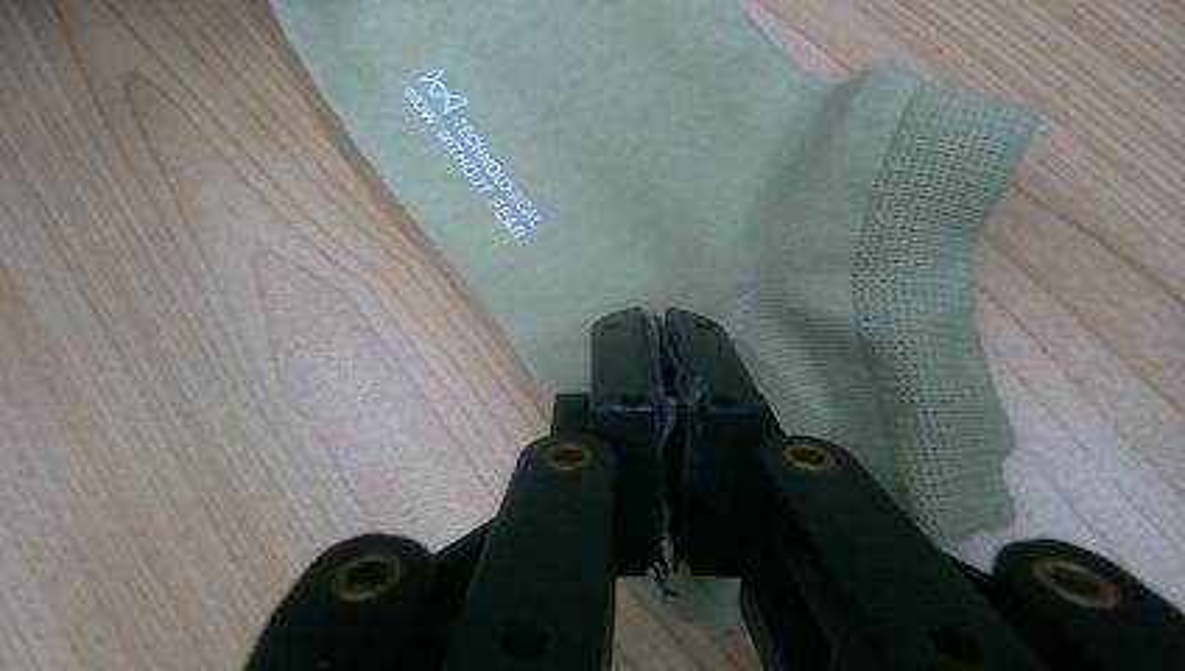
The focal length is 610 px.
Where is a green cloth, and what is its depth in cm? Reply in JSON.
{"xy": [624, 160], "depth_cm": 10.3}
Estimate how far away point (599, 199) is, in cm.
10.3
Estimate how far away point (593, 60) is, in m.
0.124
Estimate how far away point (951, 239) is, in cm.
9.6
